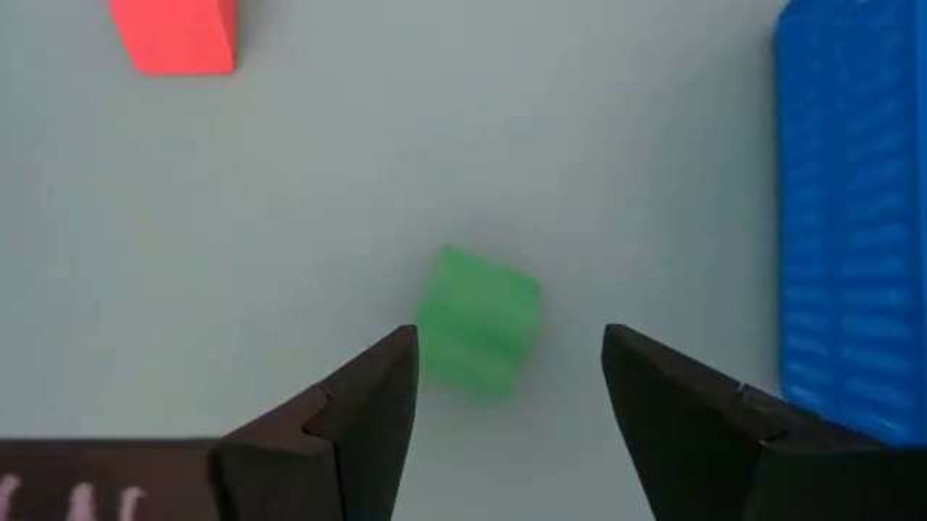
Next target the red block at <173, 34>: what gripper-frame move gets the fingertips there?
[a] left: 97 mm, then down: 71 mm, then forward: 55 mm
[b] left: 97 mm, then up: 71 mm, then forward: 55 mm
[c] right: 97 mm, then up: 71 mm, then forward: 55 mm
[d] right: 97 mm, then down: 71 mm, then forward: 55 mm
b
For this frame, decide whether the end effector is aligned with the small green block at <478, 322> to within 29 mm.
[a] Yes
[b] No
a
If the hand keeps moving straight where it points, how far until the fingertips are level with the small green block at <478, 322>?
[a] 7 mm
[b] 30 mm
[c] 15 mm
b
